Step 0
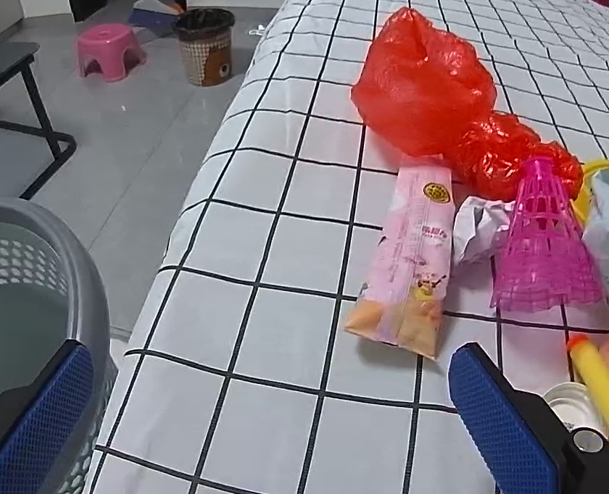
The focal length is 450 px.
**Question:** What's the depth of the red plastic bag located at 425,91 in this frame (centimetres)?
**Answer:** 21.5

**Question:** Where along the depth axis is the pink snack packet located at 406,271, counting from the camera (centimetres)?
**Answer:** 19.1

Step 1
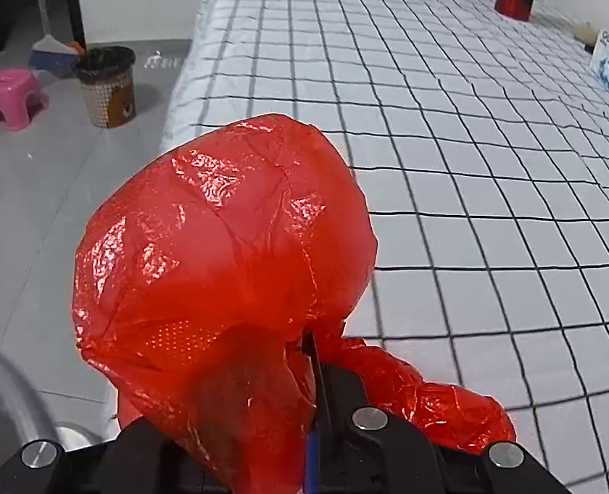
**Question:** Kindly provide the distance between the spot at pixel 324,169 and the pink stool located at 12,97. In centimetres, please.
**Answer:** 195.8

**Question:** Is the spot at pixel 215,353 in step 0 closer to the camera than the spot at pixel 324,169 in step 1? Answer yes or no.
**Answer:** No.

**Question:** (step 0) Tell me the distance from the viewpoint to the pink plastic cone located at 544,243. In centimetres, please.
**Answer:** 16.7

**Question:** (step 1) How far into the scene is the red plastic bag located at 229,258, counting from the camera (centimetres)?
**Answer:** 8.1

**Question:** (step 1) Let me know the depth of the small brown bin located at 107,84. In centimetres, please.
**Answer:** 148.0

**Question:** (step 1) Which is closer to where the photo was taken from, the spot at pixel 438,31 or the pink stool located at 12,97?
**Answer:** spot at pixel 438,31

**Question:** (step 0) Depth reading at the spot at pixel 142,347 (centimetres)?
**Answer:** 18.4

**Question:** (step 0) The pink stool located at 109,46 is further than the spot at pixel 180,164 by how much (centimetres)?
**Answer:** 25.6

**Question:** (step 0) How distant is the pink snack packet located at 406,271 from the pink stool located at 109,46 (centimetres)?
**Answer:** 194.3

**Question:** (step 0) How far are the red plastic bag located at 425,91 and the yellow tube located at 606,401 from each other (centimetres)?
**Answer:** 17.2

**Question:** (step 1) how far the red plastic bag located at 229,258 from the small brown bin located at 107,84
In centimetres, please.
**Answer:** 169.1

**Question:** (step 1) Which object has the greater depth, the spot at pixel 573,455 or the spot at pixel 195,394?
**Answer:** spot at pixel 573,455

